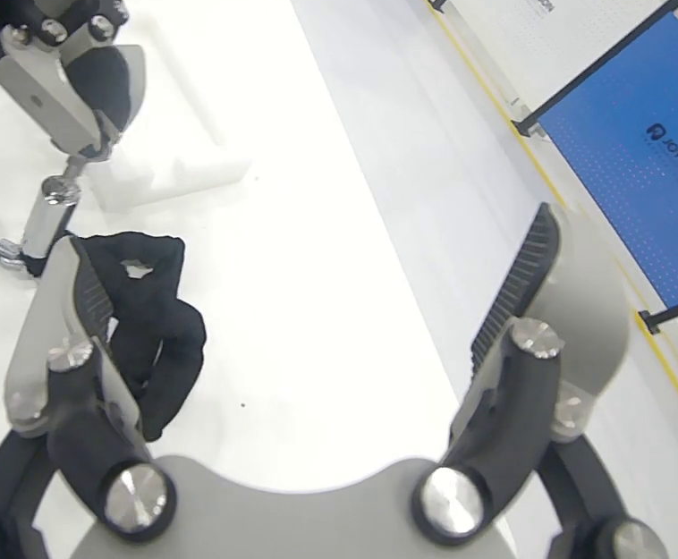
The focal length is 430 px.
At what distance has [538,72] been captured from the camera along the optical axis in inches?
118.37

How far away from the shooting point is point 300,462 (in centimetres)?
38.1

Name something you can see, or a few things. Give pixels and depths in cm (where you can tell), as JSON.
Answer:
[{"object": "low white block", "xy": [192, 151], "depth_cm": 40.5}, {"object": "black strap", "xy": [156, 317], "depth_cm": 31.6}, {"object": "tilted silver cylinder lock", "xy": [49, 216]}]

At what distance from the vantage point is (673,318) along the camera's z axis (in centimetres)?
264.8

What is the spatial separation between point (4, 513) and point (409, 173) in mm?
2091

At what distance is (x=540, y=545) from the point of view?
4.708 ft

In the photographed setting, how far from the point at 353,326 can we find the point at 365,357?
34 mm

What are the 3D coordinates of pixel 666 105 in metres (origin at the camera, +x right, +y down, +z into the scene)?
(1.901, -0.992, 2.475)

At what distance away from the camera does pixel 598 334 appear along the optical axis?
0.292 ft

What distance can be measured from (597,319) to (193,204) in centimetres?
39.9

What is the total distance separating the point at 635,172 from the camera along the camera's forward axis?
267.3 centimetres

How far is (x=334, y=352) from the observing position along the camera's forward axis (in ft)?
1.484

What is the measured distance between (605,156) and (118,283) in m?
3.191

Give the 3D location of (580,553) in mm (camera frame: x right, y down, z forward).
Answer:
(37, 41, 74)

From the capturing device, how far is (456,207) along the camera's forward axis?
213.6 cm

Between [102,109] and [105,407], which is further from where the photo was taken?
[102,109]

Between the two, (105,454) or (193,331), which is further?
(193,331)

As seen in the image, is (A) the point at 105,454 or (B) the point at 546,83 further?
(B) the point at 546,83
